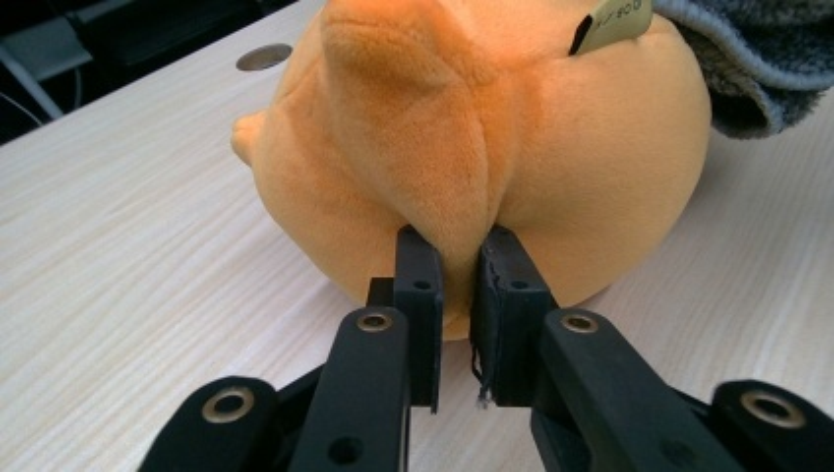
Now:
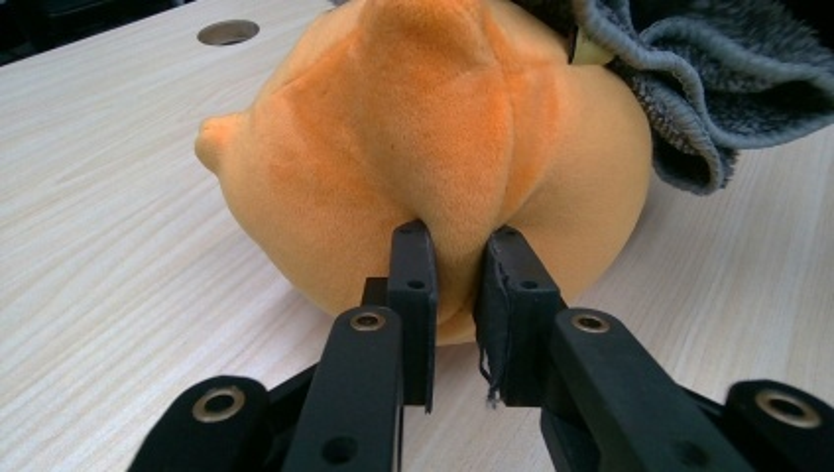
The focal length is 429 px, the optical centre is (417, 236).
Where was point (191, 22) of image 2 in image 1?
[232, 52]
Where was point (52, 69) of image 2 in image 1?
[112, 111]
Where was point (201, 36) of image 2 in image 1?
[239, 64]
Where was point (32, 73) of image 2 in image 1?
[96, 117]
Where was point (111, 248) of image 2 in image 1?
[159, 266]
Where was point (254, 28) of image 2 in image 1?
[288, 50]
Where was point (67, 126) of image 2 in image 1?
[123, 159]
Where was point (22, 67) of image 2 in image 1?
[89, 113]
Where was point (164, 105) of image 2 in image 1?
[206, 129]
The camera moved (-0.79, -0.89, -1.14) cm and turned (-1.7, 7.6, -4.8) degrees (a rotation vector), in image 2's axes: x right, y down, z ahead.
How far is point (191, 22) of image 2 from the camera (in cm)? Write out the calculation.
Same point in image 1: (232, 52)
Lens distortion: small
Without the rotation = (232, 52) rotated by (1.7, -7.6, 4.8) degrees = (175, 5)
Parallax in y = 5 - 22 = -17 px
Pixels from centre = 5 - 236 = -231 px
Depth = (focal length * move down - pixels from centre * move ahead) / parallax = (429 * (-0.89) - (-231) * (-1.14)) / (-17) = (-381.81 - 263.34) / (-17) = -645.15 / (-17) = 37.9 cm
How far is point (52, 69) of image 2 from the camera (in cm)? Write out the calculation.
Same point in image 1: (112, 111)
Lens distortion: small
Without the rotation = (112, 111) rotated by (1.7, -7.6, 4.8) degrees = (27, 51)
Parallax in x = 27 - 52 = -25 px
Pixels from centre = 27 - 417 = -390 px
Depth = (focal length * move right - pixels from centre * move ahead) / parallax = (429 * (-0.79) - (-390) * (-1.14)) / (-25) = (-338.91 - 444.6) / (-25) = -783.51 / (-25) = 31.3 cm
